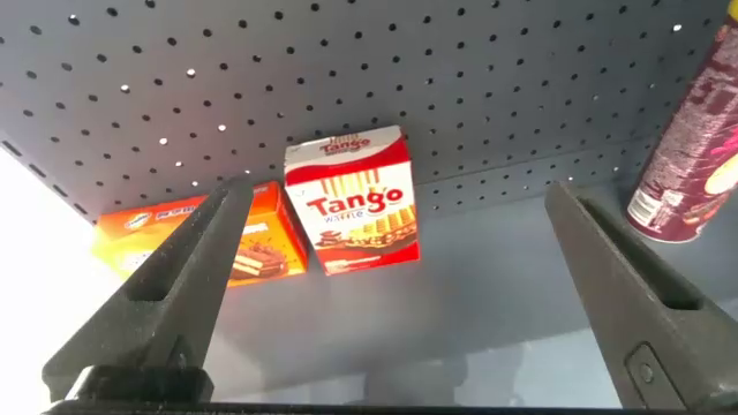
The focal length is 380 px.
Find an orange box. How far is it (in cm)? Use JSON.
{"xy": [134, 229], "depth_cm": 33.4}
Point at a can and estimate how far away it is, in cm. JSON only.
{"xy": [690, 174], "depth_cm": 30.4}
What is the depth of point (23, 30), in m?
0.24
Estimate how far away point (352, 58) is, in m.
0.29
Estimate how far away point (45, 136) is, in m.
0.29
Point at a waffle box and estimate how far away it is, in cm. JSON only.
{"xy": [347, 171], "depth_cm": 29.2}
